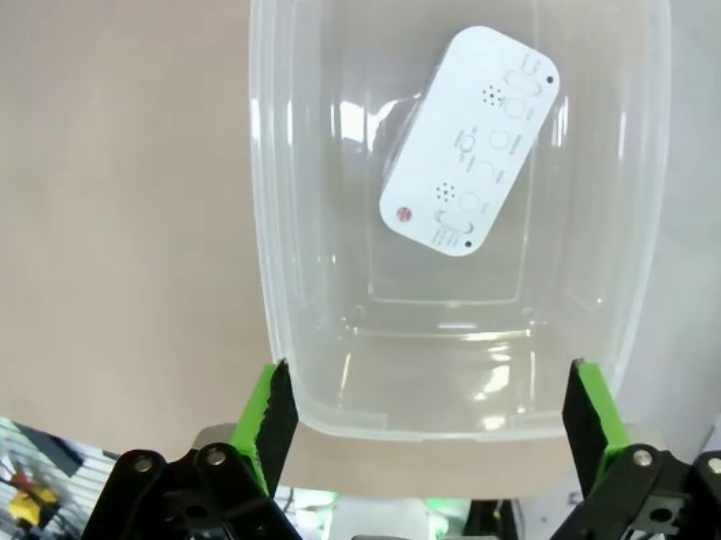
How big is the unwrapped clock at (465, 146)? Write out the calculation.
Physical size: about 13.5 cm
Opposite edges: (419, 242), (517, 42)
Apparent size = sqrt((517 - 419)^2 + (242 - 42)^2) = 223 px
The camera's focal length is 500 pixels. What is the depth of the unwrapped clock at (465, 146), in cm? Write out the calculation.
Depth = focal length * physical size / apparent size = 500 * 13.5 / 223 = 30.3 cm
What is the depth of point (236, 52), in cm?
32.4
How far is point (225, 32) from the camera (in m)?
0.320
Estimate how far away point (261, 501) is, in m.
0.082
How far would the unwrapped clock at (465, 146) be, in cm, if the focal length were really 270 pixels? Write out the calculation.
Depth = focal length * physical size / apparent size = 270 * 13.5 / 223 = 16.3 cm
